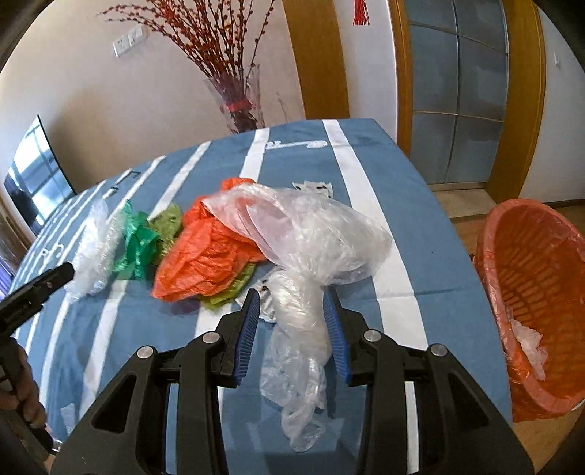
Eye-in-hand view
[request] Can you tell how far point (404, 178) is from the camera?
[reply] 234 mm.
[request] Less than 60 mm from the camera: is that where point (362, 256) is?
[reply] No.
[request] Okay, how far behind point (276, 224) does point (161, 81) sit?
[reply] 450 mm.
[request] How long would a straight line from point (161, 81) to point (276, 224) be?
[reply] 896 mm.
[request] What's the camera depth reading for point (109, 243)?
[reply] 197 mm.
